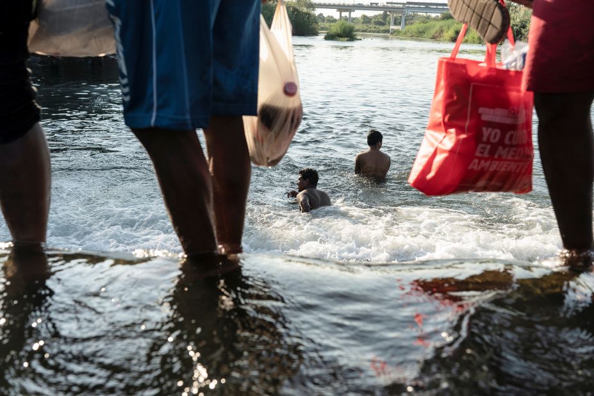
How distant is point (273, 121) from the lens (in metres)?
2.48

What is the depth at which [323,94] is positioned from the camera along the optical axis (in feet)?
61.4

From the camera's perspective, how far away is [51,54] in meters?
2.20

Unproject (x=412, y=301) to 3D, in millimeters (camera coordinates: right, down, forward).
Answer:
(332, 297, 1626)

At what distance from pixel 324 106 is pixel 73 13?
575 inches

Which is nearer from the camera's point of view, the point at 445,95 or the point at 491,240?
the point at 445,95

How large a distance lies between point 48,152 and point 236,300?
1088mm

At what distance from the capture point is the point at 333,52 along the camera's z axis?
38938mm

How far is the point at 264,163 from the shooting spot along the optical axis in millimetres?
2611

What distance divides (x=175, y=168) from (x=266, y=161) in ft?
2.76

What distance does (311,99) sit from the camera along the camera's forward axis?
57.4ft

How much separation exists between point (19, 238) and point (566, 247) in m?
2.01

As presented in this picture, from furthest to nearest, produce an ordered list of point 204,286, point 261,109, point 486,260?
point 261,109 > point 486,260 > point 204,286

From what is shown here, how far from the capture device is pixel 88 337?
1.38m

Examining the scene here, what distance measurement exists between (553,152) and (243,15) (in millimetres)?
1215

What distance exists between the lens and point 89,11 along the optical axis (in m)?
2.06

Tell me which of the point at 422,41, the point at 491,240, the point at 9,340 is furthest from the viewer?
the point at 422,41

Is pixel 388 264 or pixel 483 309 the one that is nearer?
pixel 483 309

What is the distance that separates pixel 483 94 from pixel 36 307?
1751 mm

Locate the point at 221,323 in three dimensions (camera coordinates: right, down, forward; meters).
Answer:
(-0.19, 0.32, 1.44)

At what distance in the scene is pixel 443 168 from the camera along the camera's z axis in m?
2.33

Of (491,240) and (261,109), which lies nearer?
(261,109)

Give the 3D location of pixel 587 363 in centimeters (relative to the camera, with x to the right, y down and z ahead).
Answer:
(67, 38, 131)
